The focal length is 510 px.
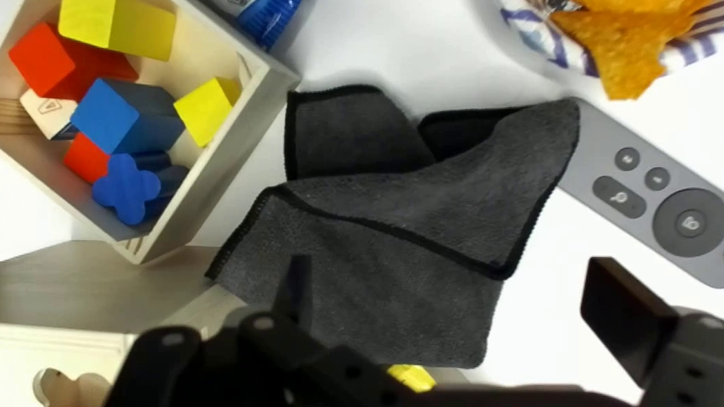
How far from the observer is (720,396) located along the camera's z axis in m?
0.086

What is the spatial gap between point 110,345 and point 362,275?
0.408ft

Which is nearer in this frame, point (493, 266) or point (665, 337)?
point (665, 337)

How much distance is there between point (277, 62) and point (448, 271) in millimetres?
149

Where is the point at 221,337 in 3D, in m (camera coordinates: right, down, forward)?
(-0.033, 0.031, 0.116)

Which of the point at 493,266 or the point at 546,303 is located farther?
the point at 546,303

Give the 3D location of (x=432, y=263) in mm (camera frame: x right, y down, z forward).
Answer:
(37, 32, 270)

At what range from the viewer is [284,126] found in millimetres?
311

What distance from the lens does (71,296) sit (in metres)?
0.240

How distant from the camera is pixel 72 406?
8.83 inches

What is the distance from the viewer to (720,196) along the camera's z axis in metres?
0.283

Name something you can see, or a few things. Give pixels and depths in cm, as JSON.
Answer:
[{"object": "remote", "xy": [653, 196], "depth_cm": 28.6}]

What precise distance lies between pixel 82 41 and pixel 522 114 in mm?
233

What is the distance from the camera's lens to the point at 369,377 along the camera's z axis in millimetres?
89

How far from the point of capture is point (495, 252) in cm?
26.9

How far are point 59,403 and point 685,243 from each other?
330 millimetres

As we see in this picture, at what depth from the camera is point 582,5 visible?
0.895ft

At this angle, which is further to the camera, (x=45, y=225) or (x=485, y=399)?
(x=45, y=225)
